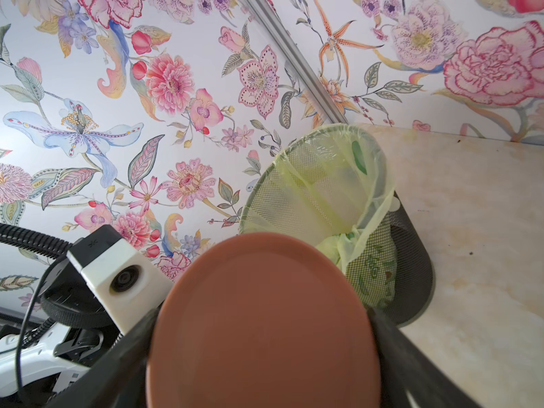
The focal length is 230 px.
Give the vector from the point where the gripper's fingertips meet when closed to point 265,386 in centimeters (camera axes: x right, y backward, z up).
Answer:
(0.1, 2.0, -0.9)

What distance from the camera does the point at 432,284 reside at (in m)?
0.397

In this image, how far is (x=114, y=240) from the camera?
0.468 feet

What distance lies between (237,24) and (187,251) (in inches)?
25.38

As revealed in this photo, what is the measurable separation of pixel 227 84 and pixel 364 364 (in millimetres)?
675

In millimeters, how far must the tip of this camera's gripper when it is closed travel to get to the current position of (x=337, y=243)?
140

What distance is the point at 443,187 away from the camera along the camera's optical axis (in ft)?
1.521

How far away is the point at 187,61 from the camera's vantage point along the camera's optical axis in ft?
1.868

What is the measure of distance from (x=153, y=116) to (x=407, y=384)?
675 mm

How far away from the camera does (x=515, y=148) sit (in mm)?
414

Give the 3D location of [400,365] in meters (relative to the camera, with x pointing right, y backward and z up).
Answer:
(0.040, -0.075, -0.047)

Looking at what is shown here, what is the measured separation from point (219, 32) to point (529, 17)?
577 mm

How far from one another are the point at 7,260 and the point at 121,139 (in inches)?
16.09

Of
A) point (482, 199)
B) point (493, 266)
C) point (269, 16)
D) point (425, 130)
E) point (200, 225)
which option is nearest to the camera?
point (493, 266)

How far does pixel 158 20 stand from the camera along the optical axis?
20.41 inches

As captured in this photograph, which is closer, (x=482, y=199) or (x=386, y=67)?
(x=482, y=199)

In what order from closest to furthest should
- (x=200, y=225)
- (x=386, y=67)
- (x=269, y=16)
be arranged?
(x=386, y=67), (x=269, y=16), (x=200, y=225)

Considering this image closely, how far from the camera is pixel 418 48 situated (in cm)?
40.0

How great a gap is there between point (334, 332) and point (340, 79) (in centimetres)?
66.2

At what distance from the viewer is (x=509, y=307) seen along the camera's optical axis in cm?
32.7

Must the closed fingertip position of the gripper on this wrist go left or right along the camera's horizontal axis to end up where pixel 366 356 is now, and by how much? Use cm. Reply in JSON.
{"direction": "right", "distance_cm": 3.6}

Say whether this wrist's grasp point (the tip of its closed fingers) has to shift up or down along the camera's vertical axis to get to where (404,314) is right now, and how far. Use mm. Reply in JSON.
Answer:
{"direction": "down", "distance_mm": 122}

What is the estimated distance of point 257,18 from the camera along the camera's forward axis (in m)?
0.602

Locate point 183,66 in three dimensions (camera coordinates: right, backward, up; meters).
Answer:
(-0.230, -0.571, 0.333)

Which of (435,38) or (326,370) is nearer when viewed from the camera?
(326,370)

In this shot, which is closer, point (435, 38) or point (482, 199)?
point (435, 38)

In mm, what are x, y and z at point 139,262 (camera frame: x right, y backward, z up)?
(-85, -144, -35)
